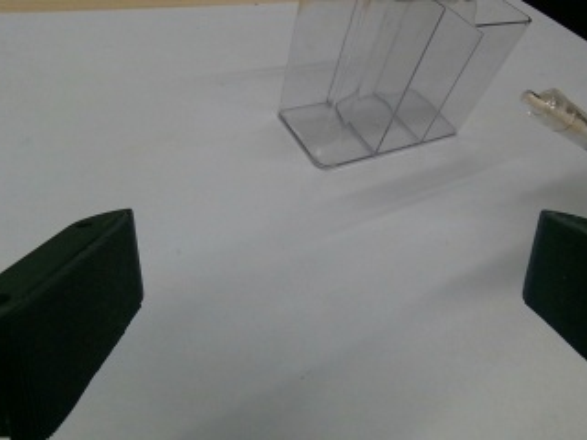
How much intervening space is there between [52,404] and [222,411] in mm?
96

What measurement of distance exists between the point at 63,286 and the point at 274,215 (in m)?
0.15

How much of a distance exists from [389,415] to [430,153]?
18.0 centimetres

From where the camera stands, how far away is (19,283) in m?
0.06

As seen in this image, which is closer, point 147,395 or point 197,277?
point 147,395

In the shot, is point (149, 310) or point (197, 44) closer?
point (149, 310)

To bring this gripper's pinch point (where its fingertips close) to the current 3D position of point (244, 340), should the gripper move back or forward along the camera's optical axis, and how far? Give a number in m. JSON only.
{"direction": "forward", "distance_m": 0.056}

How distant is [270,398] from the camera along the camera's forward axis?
0.506ft

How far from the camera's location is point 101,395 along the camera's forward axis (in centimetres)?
14.5

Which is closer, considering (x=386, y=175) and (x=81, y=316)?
(x=81, y=316)

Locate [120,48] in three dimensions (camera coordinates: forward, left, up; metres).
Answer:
(0.281, 0.121, 0.120)

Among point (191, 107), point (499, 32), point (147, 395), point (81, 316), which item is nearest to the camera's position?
point (81, 316)

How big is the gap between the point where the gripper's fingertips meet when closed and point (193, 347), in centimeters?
8.9

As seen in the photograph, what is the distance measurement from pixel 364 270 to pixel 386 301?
0.02 meters

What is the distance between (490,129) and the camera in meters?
0.31

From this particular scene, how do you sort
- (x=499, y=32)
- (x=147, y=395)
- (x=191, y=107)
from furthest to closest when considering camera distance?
(x=191, y=107) > (x=499, y=32) > (x=147, y=395)

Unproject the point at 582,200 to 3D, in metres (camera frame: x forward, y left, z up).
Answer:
(0.276, -0.207, 0.014)

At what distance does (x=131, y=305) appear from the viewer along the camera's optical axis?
0.281 ft

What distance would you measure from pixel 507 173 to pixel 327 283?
17.2 cm

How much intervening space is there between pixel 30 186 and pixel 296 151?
14.2 cm

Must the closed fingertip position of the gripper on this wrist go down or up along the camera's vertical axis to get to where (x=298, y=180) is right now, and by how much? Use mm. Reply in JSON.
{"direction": "up", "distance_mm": 25}

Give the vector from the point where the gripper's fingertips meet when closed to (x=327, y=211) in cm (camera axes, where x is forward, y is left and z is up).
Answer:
(11.0, -0.5, 0.7)

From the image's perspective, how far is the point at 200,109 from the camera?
0.26 metres

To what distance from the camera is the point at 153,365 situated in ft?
0.51

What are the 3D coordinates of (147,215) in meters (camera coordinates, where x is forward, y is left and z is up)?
(0.198, 0.071, 0.002)

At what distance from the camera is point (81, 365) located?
7.0cm

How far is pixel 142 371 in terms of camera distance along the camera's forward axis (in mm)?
153
